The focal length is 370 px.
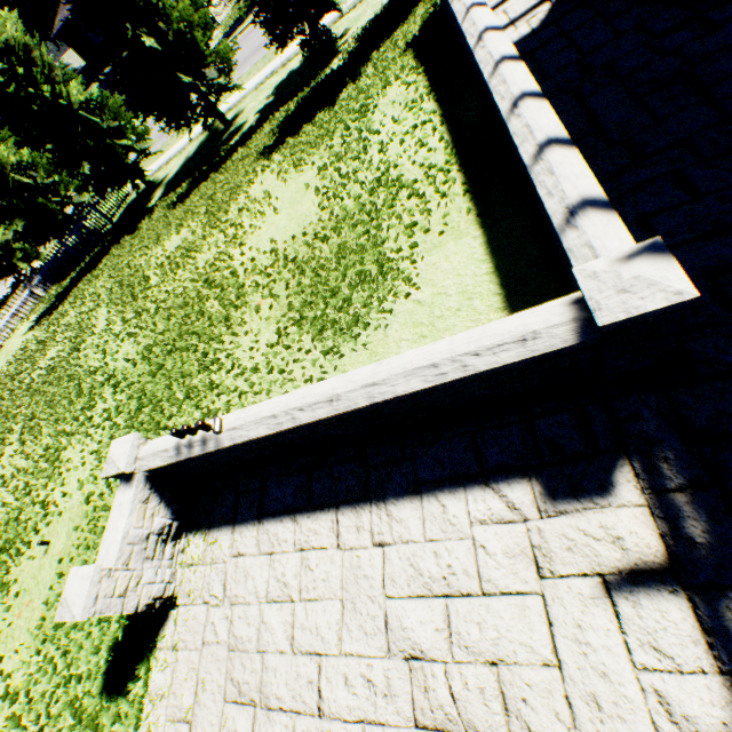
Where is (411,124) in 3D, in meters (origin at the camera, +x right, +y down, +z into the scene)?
(0.76, -4.09, 6.19)

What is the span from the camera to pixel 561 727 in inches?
83.7

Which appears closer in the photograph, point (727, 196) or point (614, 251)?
point (614, 251)

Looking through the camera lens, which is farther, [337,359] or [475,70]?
[475,70]

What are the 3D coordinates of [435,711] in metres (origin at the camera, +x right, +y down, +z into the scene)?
(0.46, 2.32, 2.46)

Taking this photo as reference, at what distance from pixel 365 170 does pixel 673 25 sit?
4.04 meters

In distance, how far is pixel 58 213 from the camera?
1847 centimetres

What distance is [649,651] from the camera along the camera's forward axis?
2.08m

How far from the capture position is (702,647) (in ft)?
6.50

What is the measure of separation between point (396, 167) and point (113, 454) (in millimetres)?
5480

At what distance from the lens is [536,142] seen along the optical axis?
3053mm

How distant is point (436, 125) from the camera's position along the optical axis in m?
5.64

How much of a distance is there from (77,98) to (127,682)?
69.0ft

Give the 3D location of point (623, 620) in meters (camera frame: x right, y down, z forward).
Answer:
(1.54, 1.52, 2.18)

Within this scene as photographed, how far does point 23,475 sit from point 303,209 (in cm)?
809

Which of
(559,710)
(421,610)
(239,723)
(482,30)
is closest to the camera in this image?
(559,710)

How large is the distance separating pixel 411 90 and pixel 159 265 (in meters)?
7.32

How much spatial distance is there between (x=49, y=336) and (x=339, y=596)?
44.7ft

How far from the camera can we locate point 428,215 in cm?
471

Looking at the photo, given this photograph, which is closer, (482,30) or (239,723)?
(239,723)

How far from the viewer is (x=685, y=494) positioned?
89.7 inches

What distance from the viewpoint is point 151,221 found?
1333 cm

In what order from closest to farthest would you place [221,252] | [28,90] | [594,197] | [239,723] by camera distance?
1. [594,197]
2. [239,723]
3. [221,252]
4. [28,90]
